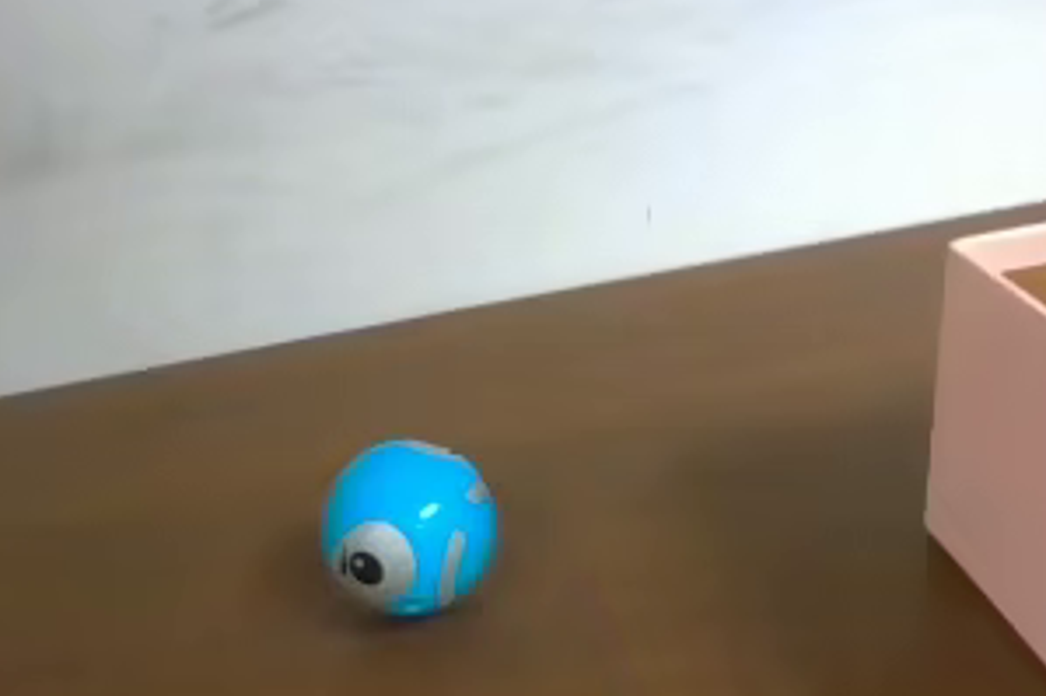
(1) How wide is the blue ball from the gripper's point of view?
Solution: 5.8cm
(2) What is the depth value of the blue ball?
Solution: 37.0cm
